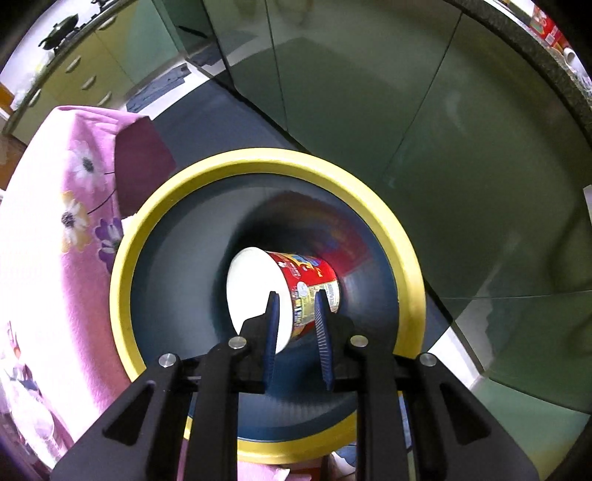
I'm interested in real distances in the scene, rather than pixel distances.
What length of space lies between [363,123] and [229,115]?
803 millimetres

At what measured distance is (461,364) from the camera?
25.68 inches

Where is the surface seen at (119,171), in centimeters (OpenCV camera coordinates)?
(-24.7, -10.2, 24.1)

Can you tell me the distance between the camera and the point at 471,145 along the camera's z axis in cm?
22.5

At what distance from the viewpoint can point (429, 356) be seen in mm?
61

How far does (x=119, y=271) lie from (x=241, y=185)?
12.3cm

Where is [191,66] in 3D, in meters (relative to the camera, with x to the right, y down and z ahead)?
(-0.722, -1.238, 1.117)

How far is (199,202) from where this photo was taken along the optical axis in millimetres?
171

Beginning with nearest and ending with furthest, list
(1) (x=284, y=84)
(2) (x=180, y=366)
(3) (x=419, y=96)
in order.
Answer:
(2) (x=180, y=366) → (3) (x=419, y=96) → (1) (x=284, y=84)

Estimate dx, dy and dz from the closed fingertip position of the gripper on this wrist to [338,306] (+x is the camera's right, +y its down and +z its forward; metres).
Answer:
(0.036, 0.017, 0.057)

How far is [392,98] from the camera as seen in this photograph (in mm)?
296

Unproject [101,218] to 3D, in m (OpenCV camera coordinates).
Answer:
(-0.203, -0.027, 0.175)

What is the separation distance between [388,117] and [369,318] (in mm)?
353

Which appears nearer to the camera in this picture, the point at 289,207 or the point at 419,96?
the point at 289,207

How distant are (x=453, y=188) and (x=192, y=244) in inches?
15.72

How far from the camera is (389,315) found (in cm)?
14.5

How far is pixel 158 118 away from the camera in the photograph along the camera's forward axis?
1005 millimetres

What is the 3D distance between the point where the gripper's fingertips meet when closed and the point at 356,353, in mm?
64

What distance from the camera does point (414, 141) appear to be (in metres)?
0.33

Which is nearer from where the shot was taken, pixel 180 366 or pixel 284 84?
pixel 180 366

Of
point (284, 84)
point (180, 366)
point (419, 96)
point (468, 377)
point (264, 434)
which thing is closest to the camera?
point (180, 366)

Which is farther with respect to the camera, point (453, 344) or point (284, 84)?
point (453, 344)

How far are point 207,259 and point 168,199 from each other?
6.2 centimetres

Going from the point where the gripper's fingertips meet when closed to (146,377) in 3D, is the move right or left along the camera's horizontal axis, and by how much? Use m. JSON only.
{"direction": "left", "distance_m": 0.049}

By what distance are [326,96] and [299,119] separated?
0.726 ft

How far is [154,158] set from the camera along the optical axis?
356 mm

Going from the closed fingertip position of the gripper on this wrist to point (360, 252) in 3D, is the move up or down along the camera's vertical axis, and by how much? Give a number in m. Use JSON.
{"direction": "up", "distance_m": 0.030}
